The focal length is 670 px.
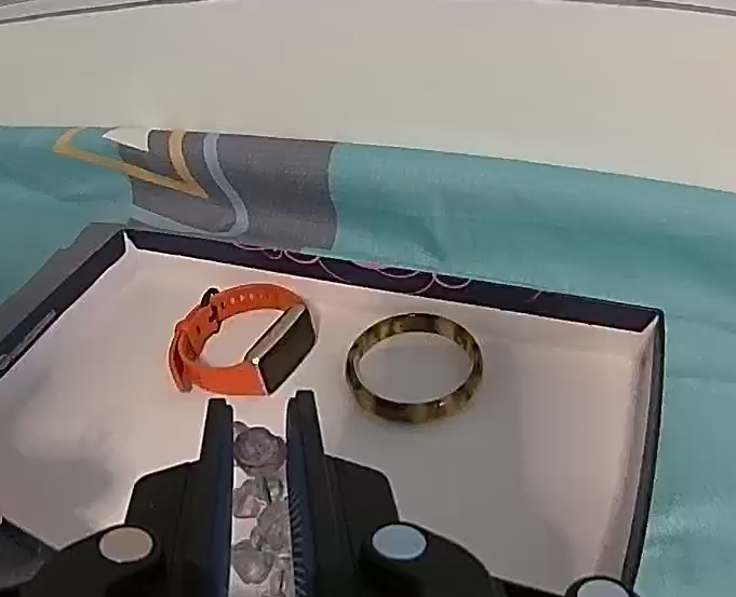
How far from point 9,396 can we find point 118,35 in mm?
257

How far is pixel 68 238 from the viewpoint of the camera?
0.432 metres

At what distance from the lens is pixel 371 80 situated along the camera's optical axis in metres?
0.361

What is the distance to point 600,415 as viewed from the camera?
0.886ft

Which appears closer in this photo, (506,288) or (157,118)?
(506,288)

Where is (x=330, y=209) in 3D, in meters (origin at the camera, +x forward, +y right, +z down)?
(0.399, -0.023, -0.054)

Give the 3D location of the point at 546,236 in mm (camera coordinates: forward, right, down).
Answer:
(350, 97, -32)

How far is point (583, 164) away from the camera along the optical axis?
340 millimetres

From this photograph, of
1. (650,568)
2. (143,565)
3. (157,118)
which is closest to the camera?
(143,565)

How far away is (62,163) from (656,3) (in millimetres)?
431

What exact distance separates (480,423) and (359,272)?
9.6 cm

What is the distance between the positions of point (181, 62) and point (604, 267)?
291 mm

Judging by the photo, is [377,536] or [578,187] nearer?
[377,536]

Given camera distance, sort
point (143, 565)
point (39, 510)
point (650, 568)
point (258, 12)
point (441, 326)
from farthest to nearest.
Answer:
point (258, 12)
point (441, 326)
point (39, 510)
point (650, 568)
point (143, 565)

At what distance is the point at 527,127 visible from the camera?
13.44 inches

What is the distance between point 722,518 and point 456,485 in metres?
0.110

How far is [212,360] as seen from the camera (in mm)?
318

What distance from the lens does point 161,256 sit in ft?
1.207

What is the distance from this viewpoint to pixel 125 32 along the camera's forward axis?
0.401 metres

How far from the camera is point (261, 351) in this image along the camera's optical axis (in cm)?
28.7

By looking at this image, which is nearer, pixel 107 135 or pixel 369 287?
pixel 369 287

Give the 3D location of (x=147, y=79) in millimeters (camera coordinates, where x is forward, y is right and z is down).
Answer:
(420, -149, -152)

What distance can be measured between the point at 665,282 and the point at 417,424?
16.1 cm
